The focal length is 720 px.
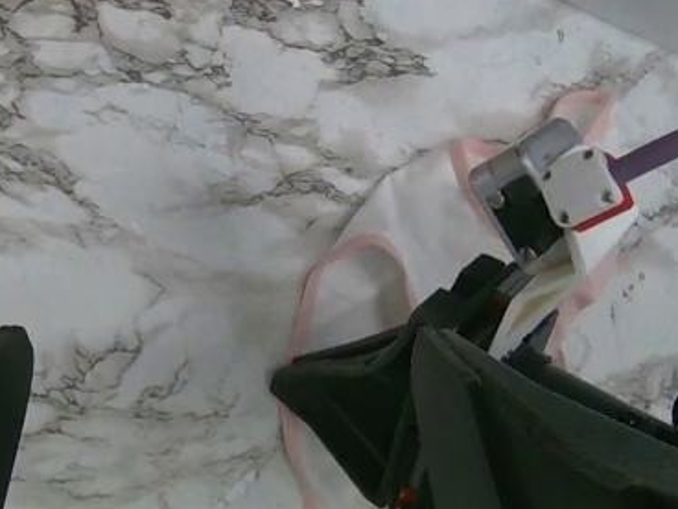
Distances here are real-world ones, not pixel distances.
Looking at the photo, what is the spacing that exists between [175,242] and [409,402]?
5.13 inches

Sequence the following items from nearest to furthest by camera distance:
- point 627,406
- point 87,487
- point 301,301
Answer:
point 627,406 → point 87,487 → point 301,301

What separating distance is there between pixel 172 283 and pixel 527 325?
6.29 inches

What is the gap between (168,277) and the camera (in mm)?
329

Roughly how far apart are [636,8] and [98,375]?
1.241 ft

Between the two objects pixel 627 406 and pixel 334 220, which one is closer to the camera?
pixel 627 406

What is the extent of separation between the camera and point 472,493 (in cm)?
11.4

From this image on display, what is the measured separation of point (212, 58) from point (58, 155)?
8.8 cm

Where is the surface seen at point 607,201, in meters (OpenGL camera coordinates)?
(0.075, 0.015, -0.212)

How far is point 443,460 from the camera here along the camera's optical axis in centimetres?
13.1

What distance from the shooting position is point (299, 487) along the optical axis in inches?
14.45

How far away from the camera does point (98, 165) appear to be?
31.1 cm

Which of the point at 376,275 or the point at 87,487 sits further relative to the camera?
the point at 376,275

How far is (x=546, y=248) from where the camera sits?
23.0 centimetres

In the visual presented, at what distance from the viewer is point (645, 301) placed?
503 mm

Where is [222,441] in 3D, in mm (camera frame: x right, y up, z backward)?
(-57, -90, -344)

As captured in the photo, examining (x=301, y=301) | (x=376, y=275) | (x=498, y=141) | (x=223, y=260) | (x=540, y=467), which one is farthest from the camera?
(x=498, y=141)

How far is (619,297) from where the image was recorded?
0.490 meters

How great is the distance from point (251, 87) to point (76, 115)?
87 millimetres

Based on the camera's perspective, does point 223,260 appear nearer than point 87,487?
No

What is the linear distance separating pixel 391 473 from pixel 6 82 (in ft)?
0.741

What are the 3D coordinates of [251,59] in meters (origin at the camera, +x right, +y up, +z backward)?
(-0.043, 0.095, -0.350)

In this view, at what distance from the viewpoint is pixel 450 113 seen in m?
0.414
